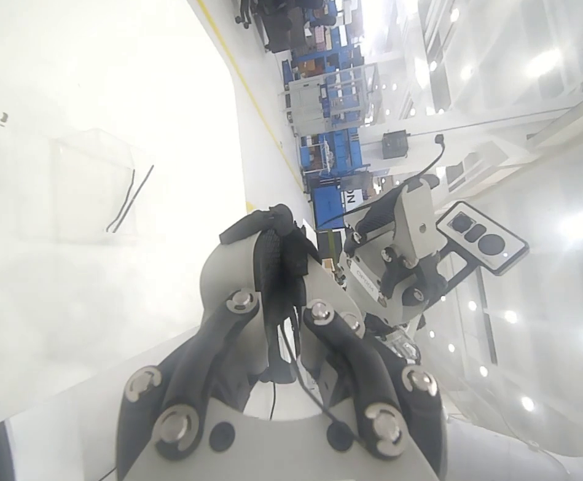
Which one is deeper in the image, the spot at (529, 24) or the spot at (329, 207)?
The spot at (329, 207).
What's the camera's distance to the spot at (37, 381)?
About 201 millimeters.
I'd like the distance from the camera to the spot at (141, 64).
About 364 millimeters.
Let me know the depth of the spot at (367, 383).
About 69 millimeters.
